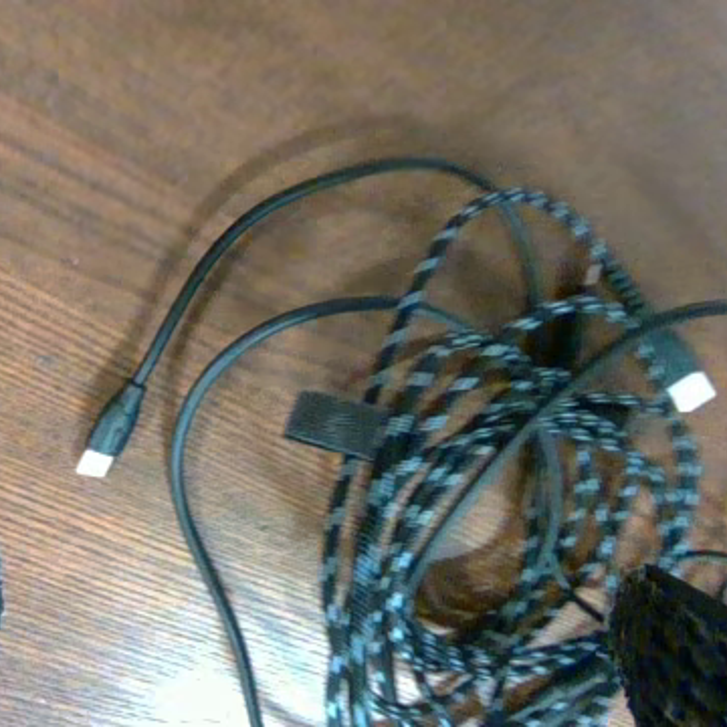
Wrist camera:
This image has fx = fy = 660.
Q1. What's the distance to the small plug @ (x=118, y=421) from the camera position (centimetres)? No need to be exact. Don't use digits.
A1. eighteen centimetres

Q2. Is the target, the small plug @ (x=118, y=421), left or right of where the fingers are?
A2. left

